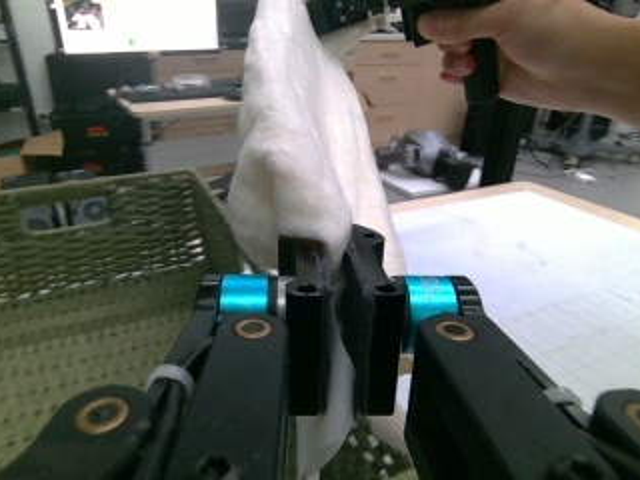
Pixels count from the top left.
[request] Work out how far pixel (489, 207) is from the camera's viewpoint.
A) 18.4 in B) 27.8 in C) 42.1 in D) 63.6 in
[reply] B
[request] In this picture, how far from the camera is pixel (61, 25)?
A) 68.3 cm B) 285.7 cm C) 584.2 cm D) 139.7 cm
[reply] D
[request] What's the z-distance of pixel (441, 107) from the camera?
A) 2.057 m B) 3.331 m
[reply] B
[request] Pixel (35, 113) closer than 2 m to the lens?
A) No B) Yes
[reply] A
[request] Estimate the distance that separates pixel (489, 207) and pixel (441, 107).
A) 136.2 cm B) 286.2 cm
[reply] B
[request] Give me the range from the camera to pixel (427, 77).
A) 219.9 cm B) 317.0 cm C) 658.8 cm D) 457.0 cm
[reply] B
